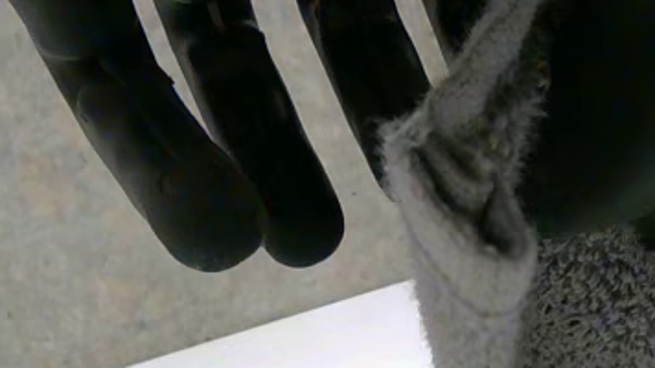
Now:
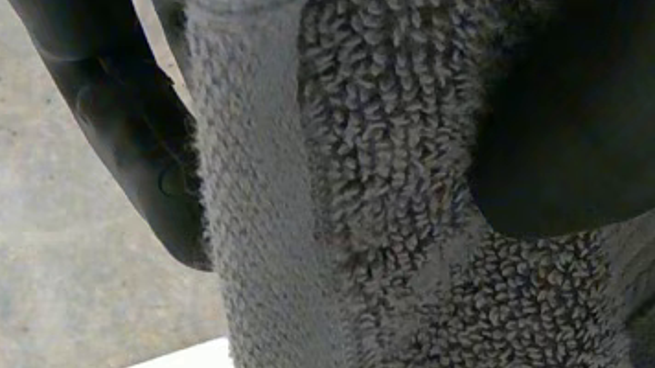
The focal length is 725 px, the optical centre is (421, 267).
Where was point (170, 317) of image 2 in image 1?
[59, 350]
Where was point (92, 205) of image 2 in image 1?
out of view
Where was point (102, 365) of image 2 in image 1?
out of view
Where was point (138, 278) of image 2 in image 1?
[25, 309]
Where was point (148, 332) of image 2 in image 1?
[34, 365]
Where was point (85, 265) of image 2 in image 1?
out of view
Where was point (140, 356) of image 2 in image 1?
out of view
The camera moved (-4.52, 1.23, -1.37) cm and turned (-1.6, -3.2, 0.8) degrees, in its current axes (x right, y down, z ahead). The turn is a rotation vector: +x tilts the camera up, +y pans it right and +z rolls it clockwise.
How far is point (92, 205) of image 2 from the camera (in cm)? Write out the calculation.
Match in image 1: out of view, so can't triangulate
Depth by eye ~ 56.7 cm
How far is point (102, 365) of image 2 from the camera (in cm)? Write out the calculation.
Match in image 1: out of view, so can't triangulate
Depth by eye ~ 59.6 cm
